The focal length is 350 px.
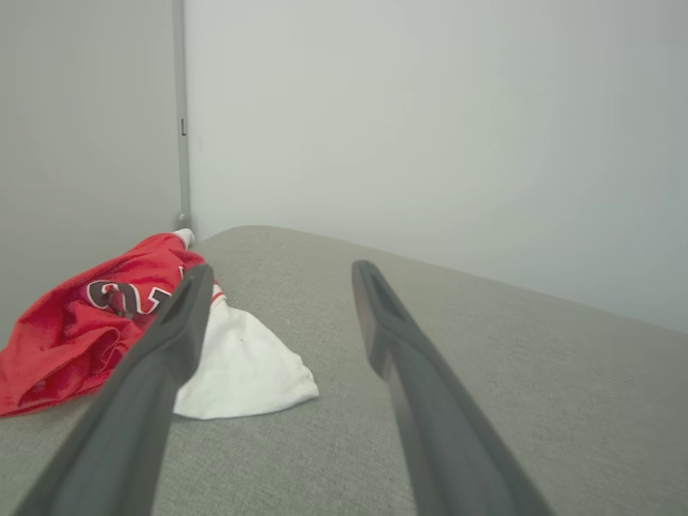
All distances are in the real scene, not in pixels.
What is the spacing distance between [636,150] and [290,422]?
65.9 cm

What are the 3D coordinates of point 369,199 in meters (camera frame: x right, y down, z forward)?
(0.050, -0.120, 0.725)

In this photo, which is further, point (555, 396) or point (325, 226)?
point (325, 226)

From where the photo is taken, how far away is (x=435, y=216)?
702mm

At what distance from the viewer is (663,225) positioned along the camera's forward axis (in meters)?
0.610

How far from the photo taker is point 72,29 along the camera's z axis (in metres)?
0.477

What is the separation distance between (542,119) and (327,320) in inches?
19.94

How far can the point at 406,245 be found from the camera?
74.1 centimetres

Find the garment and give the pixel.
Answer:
(65, 337)

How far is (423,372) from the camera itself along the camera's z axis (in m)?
0.072

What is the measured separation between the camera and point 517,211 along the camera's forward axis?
660 mm

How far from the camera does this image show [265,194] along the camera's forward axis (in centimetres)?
78.8

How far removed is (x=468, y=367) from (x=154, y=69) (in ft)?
2.454

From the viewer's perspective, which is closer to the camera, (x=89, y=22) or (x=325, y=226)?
(x=89, y=22)

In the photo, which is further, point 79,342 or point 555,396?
point 555,396

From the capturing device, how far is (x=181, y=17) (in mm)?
665

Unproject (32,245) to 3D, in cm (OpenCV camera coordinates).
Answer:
(-51.8, -2.0, 51.5)

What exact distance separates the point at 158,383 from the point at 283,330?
0.899ft
